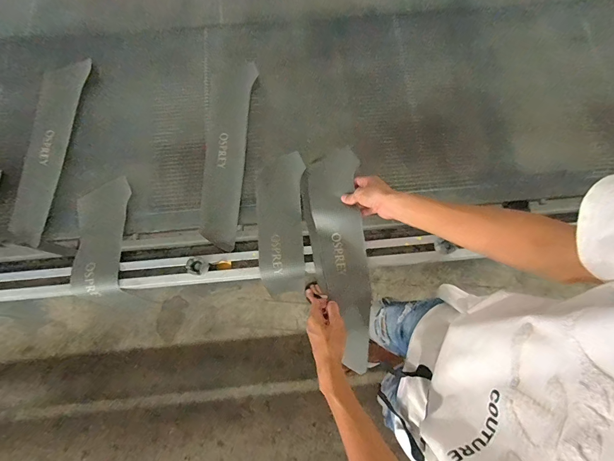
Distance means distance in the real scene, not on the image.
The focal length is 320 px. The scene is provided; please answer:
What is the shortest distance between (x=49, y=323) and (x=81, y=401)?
13.64 inches

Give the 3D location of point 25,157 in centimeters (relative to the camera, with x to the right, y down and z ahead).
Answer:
(-65.5, -16.9, 74.1)

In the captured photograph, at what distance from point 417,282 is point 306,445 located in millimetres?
812

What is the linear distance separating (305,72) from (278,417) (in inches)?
48.90

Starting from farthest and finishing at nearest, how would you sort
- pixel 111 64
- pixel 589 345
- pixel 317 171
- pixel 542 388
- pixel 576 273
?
1. pixel 111 64
2. pixel 317 171
3. pixel 576 273
4. pixel 542 388
5. pixel 589 345

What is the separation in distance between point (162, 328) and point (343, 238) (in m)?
1.09

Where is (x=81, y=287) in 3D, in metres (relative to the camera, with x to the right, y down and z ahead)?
(-0.447, 0.114, 0.632)

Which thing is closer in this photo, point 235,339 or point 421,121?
point 421,121

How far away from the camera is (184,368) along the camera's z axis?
1.31 metres

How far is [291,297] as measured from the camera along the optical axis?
4.493 feet

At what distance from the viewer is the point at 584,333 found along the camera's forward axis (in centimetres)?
26.5

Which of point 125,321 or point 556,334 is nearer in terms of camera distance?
point 556,334

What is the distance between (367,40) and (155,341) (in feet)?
4.48

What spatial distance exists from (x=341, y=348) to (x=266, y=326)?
906 mm

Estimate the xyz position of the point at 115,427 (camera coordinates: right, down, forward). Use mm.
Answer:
(-764, 785, 1274)

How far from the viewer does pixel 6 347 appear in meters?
1.35

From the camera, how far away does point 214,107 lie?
2.509ft

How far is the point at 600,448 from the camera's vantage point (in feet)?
0.75

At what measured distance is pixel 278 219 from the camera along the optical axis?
0.69m

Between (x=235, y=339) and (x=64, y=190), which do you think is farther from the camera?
(x=235, y=339)

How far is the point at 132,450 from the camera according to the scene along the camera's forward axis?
1252 mm

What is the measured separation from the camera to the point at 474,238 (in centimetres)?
46.2

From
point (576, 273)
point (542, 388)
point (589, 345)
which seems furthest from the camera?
point (576, 273)
